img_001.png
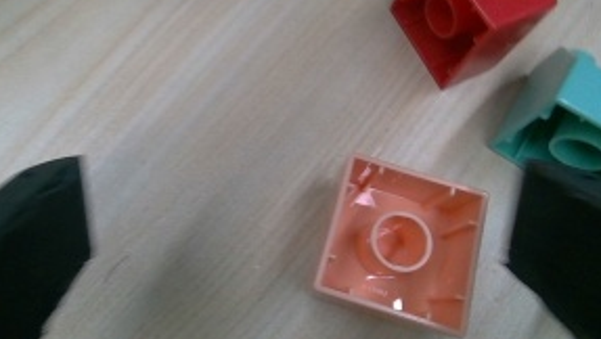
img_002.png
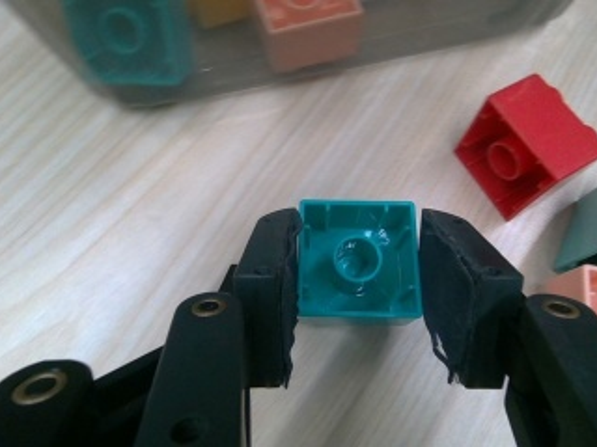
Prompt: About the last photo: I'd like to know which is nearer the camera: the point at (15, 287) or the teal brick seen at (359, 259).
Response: Between the point at (15, 287) and the teal brick seen at (359, 259), the lens is nearest to the teal brick seen at (359, 259).

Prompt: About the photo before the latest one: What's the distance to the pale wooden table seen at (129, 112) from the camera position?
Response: The distance from the camera to the pale wooden table seen at (129, 112) is 128 millimeters.

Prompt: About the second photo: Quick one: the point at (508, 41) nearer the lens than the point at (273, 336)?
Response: No.

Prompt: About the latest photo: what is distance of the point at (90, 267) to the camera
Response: The point at (90, 267) appears at a camera distance of 134 millimeters.

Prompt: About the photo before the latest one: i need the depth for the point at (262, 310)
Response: The camera sees the point at (262, 310) at a depth of 117 millimeters.

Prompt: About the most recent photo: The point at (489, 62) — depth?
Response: By my estimate, the point at (489, 62) is 157 millimeters from the camera.

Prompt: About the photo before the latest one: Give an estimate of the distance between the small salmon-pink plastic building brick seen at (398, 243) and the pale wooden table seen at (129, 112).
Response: The distance of the small salmon-pink plastic building brick seen at (398, 243) from the pale wooden table seen at (129, 112) is about 83 millimeters.

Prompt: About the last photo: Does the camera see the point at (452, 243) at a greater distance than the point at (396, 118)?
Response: No.

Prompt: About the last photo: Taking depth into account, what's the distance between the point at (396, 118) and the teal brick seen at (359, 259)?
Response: The Euclidean distance from the point at (396, 118) to the teal brick seen at (359, 259) measures 75 millimeters.

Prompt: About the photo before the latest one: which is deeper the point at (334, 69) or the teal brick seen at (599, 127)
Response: As for the point at (334, 69) and the teal brick seen at (599, 127), the farther away is the point at (334, 69).

